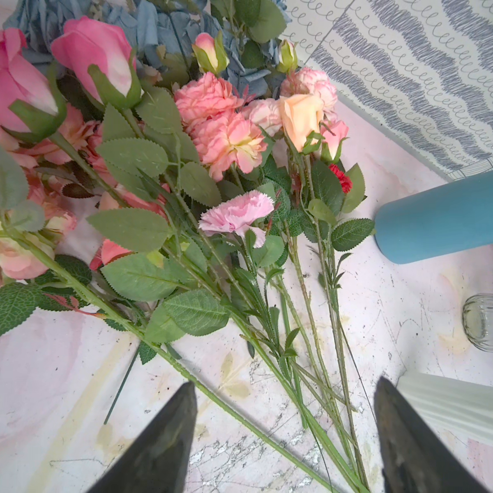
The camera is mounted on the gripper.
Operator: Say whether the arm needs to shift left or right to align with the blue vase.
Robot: right
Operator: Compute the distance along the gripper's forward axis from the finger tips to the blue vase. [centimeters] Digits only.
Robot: 24.9
